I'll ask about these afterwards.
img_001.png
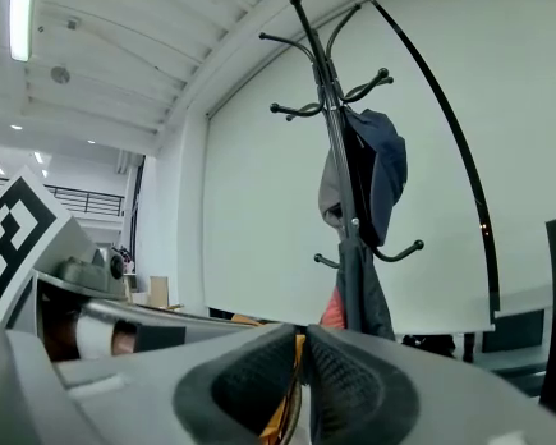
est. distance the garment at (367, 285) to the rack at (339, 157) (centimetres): 25.3
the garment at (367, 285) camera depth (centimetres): 16.6
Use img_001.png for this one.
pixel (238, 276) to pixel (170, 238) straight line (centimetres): 80.9
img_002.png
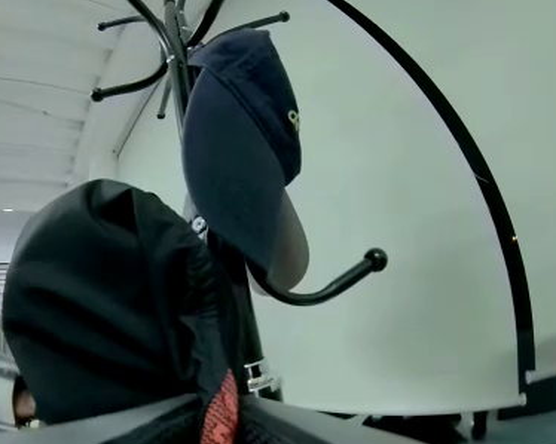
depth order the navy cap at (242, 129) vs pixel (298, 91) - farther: pixel (298, 91)
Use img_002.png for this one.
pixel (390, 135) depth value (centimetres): 48.4
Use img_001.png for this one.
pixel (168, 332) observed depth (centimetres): 7.9
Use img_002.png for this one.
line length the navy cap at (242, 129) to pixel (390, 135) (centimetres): 45.0
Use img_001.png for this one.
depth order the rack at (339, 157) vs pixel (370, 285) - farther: rack at (339, 157)
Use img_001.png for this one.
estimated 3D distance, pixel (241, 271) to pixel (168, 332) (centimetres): 109.6
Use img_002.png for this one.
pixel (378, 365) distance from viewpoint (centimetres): 39.1
